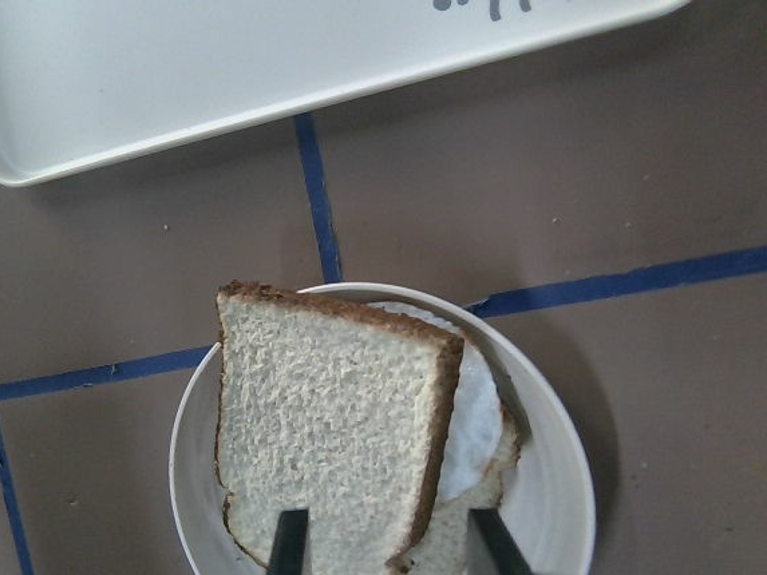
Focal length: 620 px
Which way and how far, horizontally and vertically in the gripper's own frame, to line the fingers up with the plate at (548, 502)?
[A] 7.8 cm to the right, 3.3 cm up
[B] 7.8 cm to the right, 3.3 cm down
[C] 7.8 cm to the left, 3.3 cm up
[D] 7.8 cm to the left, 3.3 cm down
B
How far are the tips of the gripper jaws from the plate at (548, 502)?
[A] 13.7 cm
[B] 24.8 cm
A
